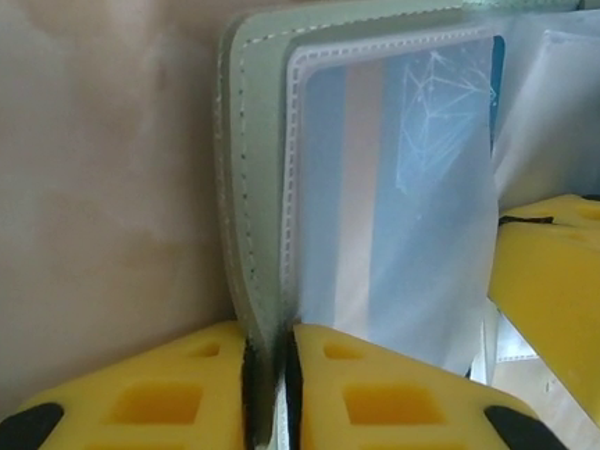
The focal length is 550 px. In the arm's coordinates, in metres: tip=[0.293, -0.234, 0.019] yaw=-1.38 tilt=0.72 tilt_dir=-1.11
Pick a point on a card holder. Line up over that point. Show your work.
Card holder: at (249, 172)
Spot straight below the gripper: (274, 348)
Offset right in the image ≈ -0.006 m
Offset up in the image ≈ 0.033 m
Image right, in the arm's axes = (cos(yaw), sin(yaw)) = (cos(-1.38), sin(-1.38)) = (0.190, -0.982)
Image up, in the arm's axes = (-sin(yaw), cos(yaw)) = (0.982, 0.190)
Move = offset right * image right + offset up * image up = -0.006 * (0.190, -0.982) + 0.033 * (0.982, 0.190) = (0.031, 0.012) m
Goal = tip + move = (0.293, -0.234) + (0.031, 0.012) = (0.324, -0.222) m
Distance to move = sqrt(0.031^2 + 0.012^2) = 0.033 m
Lined up already (within 0.02 m)? 0.033 >= 0.02, so no
